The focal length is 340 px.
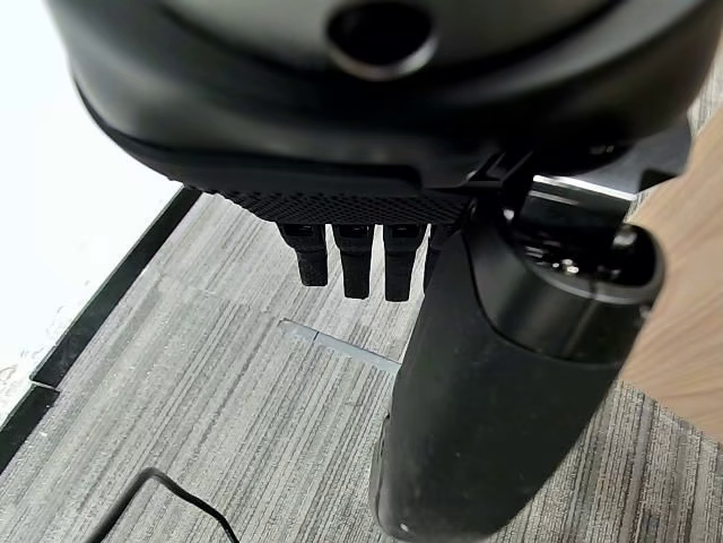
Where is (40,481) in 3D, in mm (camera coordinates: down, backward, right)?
(324, -557, -557)

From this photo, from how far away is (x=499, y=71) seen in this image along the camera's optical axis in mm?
46

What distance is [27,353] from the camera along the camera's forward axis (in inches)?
24.01

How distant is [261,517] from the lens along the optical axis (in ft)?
1.657

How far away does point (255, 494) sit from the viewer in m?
0.518

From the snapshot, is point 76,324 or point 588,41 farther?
point 76,324

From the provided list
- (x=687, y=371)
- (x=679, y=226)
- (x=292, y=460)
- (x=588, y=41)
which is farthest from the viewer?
(x=292, y=460)

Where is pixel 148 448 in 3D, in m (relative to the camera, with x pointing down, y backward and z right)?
(0.267, -0.562, -0.374)

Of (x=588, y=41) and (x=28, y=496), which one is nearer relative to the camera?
(x=588, y=41)

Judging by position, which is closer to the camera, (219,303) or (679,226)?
(679,226)

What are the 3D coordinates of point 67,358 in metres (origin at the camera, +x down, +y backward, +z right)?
(0.134, -0.630, -0.569)

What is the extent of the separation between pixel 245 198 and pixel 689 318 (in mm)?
462

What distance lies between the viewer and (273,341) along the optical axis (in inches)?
24.02

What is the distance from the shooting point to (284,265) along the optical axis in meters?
0.670

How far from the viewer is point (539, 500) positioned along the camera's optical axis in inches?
18.77

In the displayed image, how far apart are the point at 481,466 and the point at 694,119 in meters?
0.935

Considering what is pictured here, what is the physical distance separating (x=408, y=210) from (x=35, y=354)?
83.4cm

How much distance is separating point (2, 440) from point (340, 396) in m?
0.588

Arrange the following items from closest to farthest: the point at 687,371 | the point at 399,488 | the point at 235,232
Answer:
the point at 399,488 → the point at 687,371 → the point at 235,232

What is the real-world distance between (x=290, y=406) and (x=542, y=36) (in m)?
0.590

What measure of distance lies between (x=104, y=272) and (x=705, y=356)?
0.956m

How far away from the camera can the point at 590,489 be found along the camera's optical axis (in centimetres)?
47.3

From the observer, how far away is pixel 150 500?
53.2 cm
